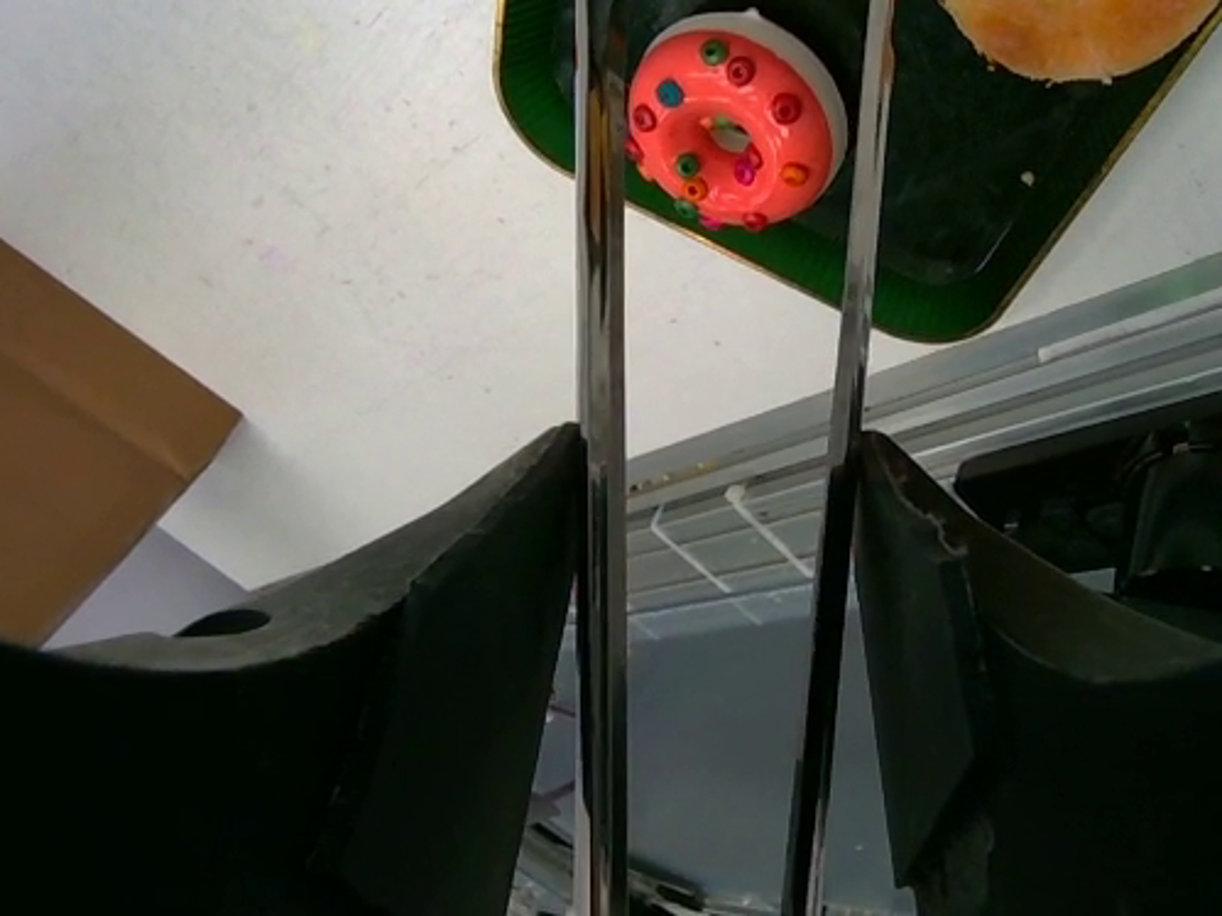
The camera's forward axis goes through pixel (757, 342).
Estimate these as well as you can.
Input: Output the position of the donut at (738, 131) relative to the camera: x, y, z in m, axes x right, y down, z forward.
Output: (-0.006, -0.065, 0.295)
